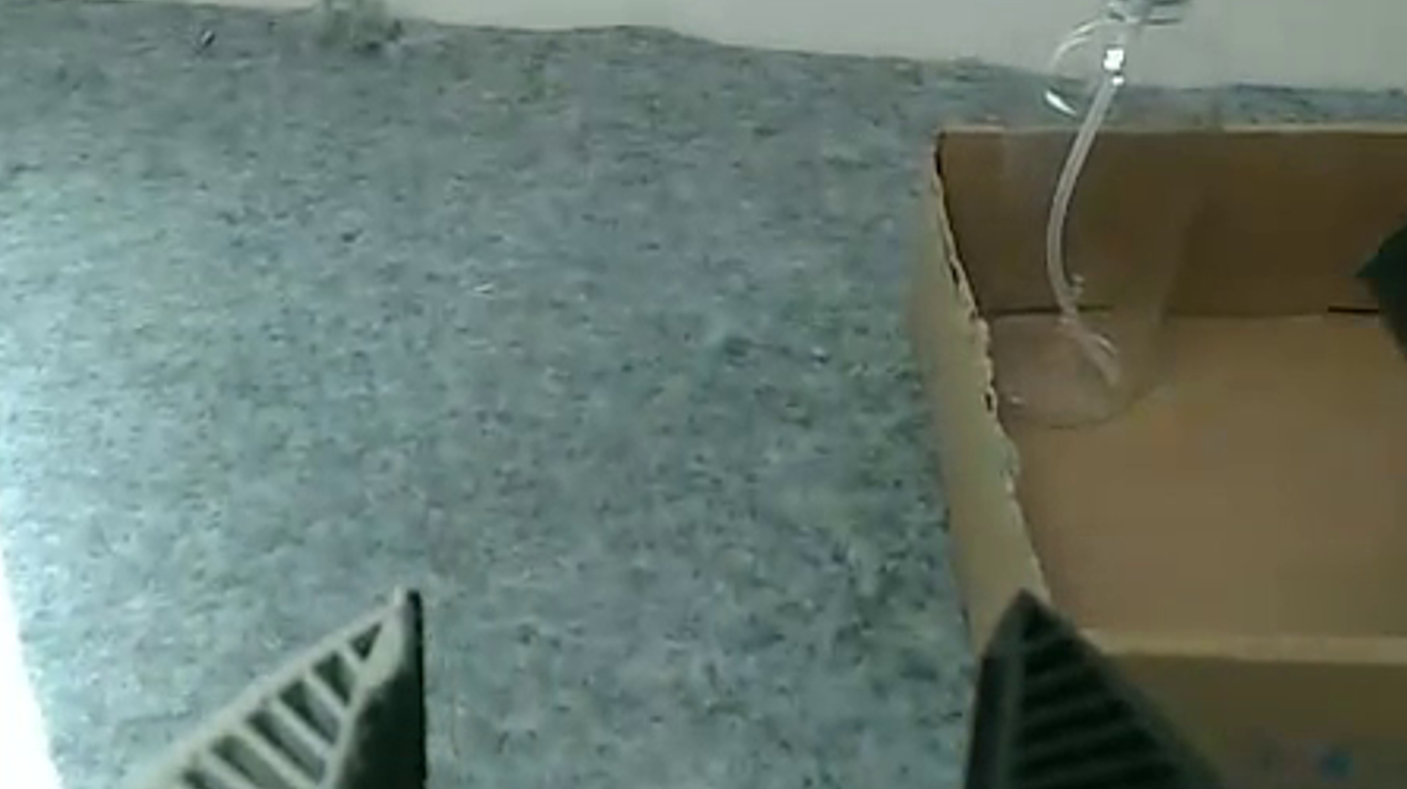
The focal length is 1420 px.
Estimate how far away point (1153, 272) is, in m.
0.39
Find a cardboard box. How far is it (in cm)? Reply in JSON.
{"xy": [1317, 538], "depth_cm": 37.3}
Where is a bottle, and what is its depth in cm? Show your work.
Position in the image: (1099, 213)
Opposite edges: (1050, 63), (1215, 103)
Size in the image = √((1215 − 1050)² + (103 − 63)²) = 170 px
Physical size ≈ 4.2 cm
Distance = focal length × physical size / size in the image = 1420 × 4.2 / 170 = 35.1 cm
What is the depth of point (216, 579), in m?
0.37
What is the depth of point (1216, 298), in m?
0.43
